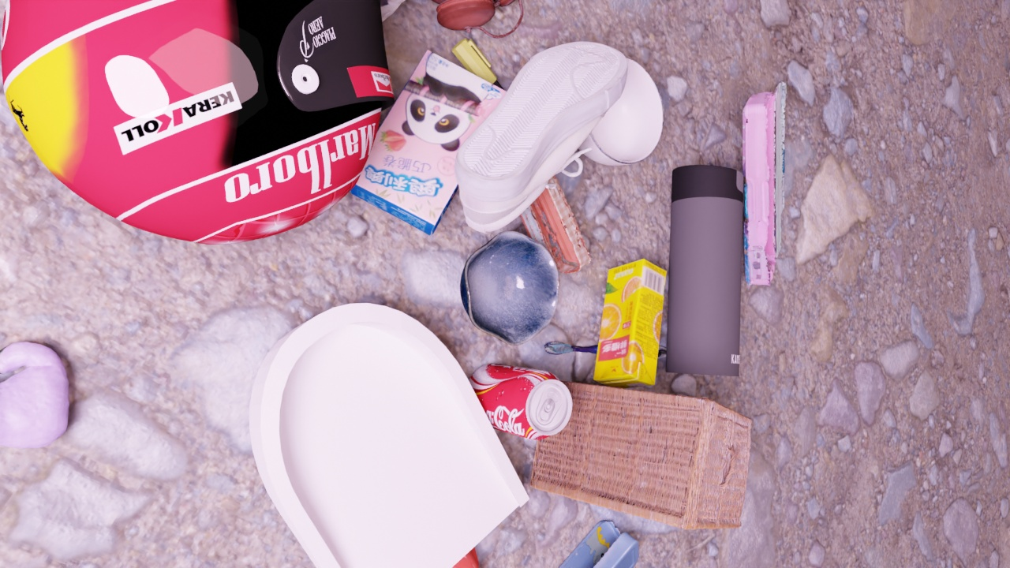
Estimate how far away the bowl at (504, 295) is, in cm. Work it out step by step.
Opposite edges: (509, 231), (509, 343)
Actual span across the view ≈ 11.1 cm
Span in the image = 343 − 231 = 112 px
Focal length ≈ 720 px
Distance = focal length × actual span / span in the image = 720 × 11.1 / 112 = 71.4 cm
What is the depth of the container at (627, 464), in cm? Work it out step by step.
Opposite edges: (537, 443), (747, 478)
Actual span across the view ≈ 21.2 cm
Span in the image = √((747 − 537)² + (478 − 443)²) = 213 px
Distance = focal length × actual span / span in the image = 720 × 21.2 / 213 = 71.7 cm
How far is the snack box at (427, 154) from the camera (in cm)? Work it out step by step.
Opposite edges: (462, 68), (390, 213)
Actual span across the view ≈ 15.0 cm
Span in the image = √((462 − 390)² + (213 − 68)²) = 162 px
Distance = focal length × actual span / span in the image = 720 × 15.0 / 162 = 66.7 cm
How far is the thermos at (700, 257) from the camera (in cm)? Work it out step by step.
Opposite edges: (709, 165), (702, 374)
Actual span across the view ≈ 24.6 cm
Span in the image = √((709 − 702)² + (374 − 165)²) = 209 px
Distance = focal length × actual span / span in the image = 720 × 24.6 / 209 = 84.7 cm
